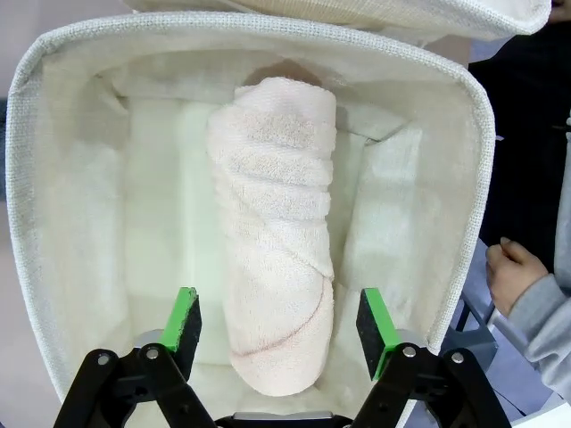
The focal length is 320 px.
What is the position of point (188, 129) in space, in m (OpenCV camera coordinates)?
(-0.071, -0.066, 0.221)

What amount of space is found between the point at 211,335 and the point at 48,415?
32.5 cm

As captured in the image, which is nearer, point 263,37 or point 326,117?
point 263,37

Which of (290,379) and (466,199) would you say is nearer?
(466,199)

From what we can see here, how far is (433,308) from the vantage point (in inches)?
7.16

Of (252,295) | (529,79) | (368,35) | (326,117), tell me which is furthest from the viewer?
(529,79)

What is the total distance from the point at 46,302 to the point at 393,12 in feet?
0.704

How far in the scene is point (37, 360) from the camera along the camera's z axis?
278mm

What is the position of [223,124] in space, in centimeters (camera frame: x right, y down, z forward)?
(-3.6, -5.4, 17.5)

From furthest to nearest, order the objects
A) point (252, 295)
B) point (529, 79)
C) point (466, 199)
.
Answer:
point (529, 79) → point (252, 295) → point (466, 199)

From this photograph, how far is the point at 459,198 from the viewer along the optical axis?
16.0 cm

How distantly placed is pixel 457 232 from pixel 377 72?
9.6cm

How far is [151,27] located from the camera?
98 millimetres

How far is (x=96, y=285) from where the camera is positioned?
20.0 centimetres

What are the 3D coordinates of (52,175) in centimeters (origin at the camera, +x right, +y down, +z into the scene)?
(-12.4, -2.4, 13.8)

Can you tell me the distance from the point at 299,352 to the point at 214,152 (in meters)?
0.147

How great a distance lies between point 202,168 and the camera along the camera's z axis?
23.1 centimetres

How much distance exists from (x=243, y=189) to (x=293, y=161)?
3.3cm

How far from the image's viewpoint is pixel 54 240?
146 mm

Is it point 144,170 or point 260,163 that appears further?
point 144,170

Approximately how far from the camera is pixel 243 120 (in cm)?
17.1

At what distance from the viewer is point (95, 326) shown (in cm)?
19.6

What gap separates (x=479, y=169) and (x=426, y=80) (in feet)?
0.167
